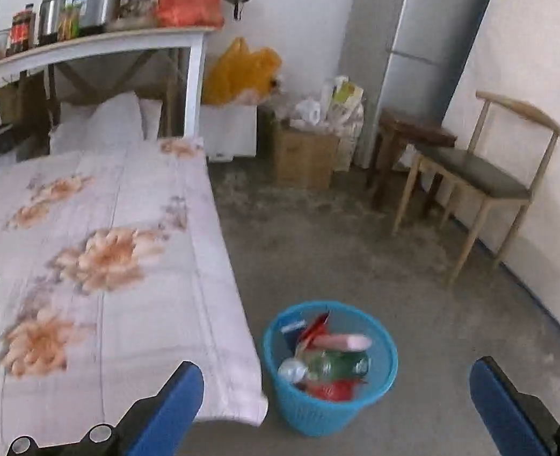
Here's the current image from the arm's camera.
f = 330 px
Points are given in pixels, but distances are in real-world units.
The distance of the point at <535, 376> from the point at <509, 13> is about 1683 mm.
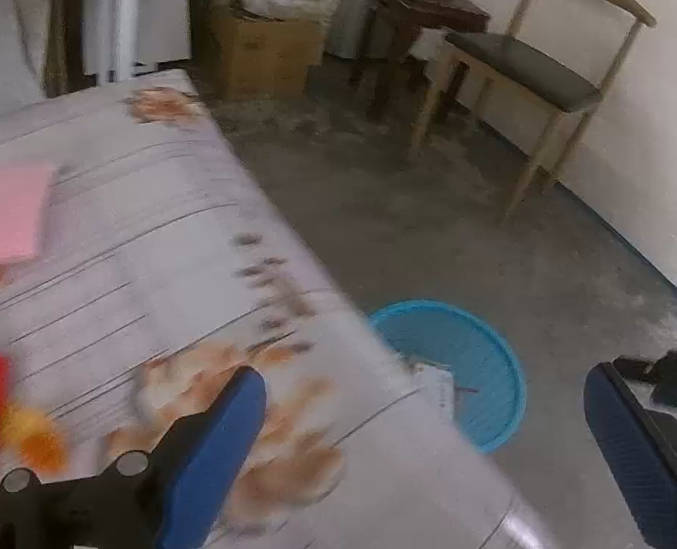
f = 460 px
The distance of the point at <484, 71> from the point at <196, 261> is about 984 mm.
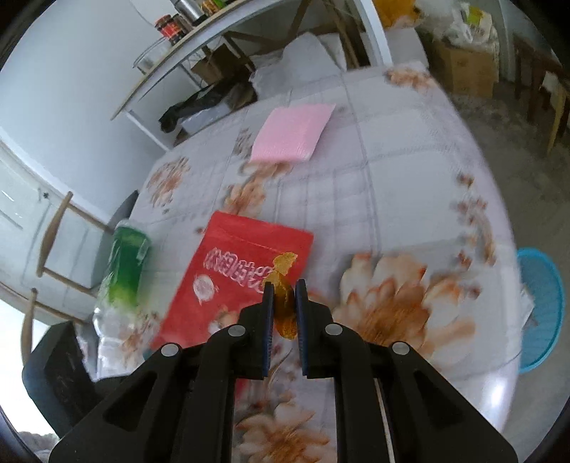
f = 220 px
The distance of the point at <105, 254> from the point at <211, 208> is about 708 mm.
